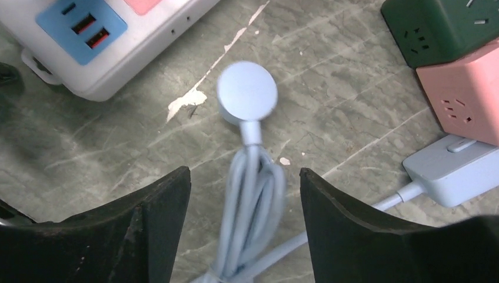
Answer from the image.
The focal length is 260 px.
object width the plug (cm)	3.4
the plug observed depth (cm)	15.0
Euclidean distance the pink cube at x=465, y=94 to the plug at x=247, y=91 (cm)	14.2
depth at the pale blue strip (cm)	17.0
